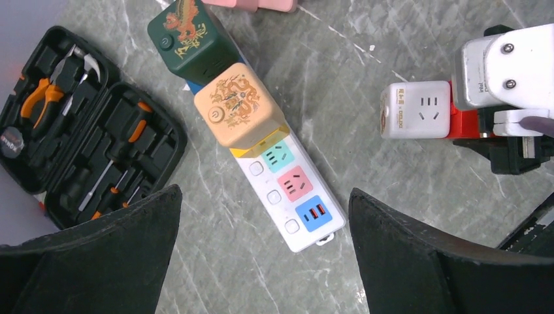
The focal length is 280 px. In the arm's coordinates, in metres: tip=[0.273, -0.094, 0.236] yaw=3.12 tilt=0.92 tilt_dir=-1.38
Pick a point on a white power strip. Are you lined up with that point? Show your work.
White power strip: pixel (308, 222)
Spot straight below the gripper: (314, 175)
Gap right in the picture ≈ -0.007 m
Gap up in the picture ≈ -0.057 m
Picture right, in the arm's axes = (cos(yaw), sin(yaw)) = (cos(3.12), sin(3.12)) = (-1.000, 0.022)
Picture up, in the arm's axes = (-sin(yaw), cos(yaw)) = (-0.022, -1.000)
Move = gap right · picture right + gap up · picture up = -0.007 · (-1.000, 0.022) + (-0.057) · (-0.022, -1.000) = (0.008, 0.057) m
Target = tip + move = (0.273, -0.094) + (0.008, 0.057) = (0.281, -0.037) m
Length of the move = √(0.008² + 0.057²) = 0.058 m
Lined up (within 0.02 m)? 0.058 ≥ 0.02, so no
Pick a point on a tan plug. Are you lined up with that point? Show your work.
Tan plug: pixel (241, 112)
Spot straight below the gripper: (314, 175)
Gap right in the picture ≈ -0.045 m
Gap up in the picture ≈ 0.056 m
Picture right, in the arm's axes = (cos(yaw), sin(yaw)) = (cos(3.12), sin(3.12)) = (-1.000, 0.022)
Picture up, in the arm's axes = (-sin(yaw), cos(yaw)) = (-0.022, -1.000)
Move = gap right · picture right + gap up · picture up = -0.045 · (-1.000, 0.022) + 0.056 · (-0.022, -1.000) = (0.044, -0.057) m
Target = tip + move = (0.273, -0.094) + (0.044, -0.057) = (0.317, -0.151) m
Length of the move = √(0.044² + (-0.057)²) = 0.072 m
Lined up (within 0.02 m)? 0.072 ≥ 0.02, so no
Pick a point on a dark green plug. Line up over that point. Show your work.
Dark green plug: pixel (189, 36)
Spot straight below the gripper: (314, 175)
Gap right in the picture ≈ -0.094 m
Gap up in the picture ≈ 0.124 m
Picture right, in the arm's axes = (cos(yaw), sin(yaw)) = (cos(3.12), sin(3.12)) = (-1.000, 0.022)
Picture up, in the arm's axes = (-sin(yaw), cos(yaw)) = (-0.022, -1.000)
Move = gap right · picture right + gap up · picture up = -0.094 · (-1.000, 0.022) + 0.124 · (-0.022, -1.000) = (0.091, -0.126) m
Target = tip + move = (0.273, -0.094) + (0.091, -0.126) = (0.364, -0.220) m
Length of the move = √(0.091² + (-0.126)²) = 0.155 m
Lined up before moving (within 0.02 m)? 0.155 ≥ 0.02, so no
